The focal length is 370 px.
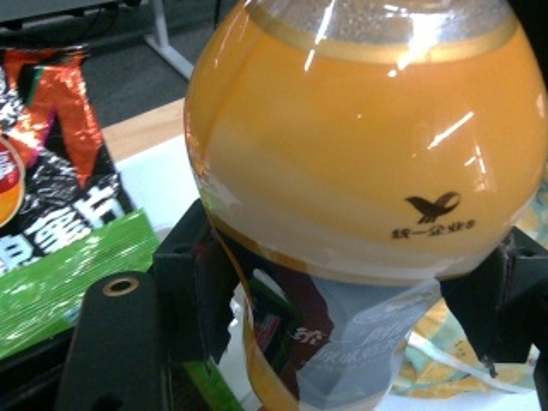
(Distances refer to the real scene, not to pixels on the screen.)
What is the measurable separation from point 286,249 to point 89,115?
176mm

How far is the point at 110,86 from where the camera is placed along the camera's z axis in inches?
61.71

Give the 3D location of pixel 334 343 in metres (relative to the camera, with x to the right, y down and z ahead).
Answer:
(0.014, 0.031, 0.083)

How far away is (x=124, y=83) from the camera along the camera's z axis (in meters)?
1.586

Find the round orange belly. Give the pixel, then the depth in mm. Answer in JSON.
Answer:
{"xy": [367, 146], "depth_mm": 55}

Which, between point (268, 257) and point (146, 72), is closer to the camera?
point (268, 257)

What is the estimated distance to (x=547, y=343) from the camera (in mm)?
67

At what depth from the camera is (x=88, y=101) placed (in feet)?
0.664

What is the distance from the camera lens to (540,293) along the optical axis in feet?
0.233

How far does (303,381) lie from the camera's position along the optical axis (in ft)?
0.312

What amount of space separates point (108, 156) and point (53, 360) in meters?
0.158

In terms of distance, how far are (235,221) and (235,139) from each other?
16 millimetres

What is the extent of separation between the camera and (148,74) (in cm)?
164.0

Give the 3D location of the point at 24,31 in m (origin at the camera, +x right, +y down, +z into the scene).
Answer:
(-1.122, -0.786, 1.759)

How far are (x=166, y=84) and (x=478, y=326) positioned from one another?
168.3 cm

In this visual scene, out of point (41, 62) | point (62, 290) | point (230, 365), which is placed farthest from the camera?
point (230, 365)

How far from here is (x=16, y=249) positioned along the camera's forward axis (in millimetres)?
176

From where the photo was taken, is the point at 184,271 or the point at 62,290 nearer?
the point at 184,271
